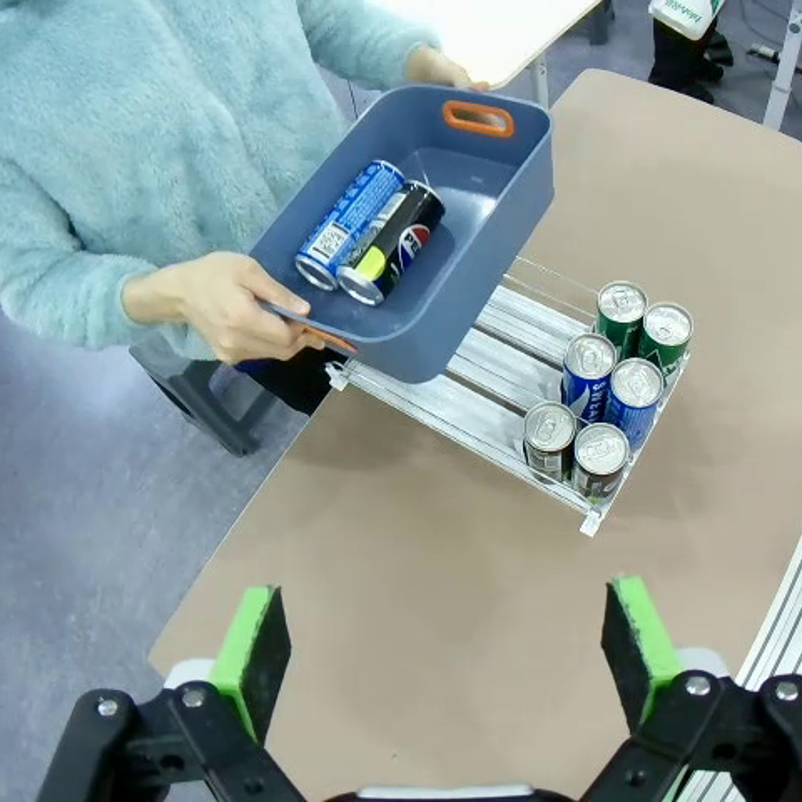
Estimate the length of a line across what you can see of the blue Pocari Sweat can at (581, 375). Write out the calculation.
True size ≈ 4.6 cm
Edges: (563, 372), (609, 381)
Apparent size = √((609 − 563)² + (381 − 372)²) = 47 px
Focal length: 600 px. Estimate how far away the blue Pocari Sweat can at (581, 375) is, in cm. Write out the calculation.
Distance from the camera = focal length × true size / apparent size = 600 × 4.6 / 47 = 58.7 cm
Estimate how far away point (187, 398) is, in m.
1.46
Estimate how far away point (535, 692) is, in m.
0.58
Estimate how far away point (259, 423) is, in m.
1.80
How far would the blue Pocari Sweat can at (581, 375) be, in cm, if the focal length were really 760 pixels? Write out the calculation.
Distance from the camera = focal length × true size / apparent size = 760 × 4.6 / 47 = 74.4 cm
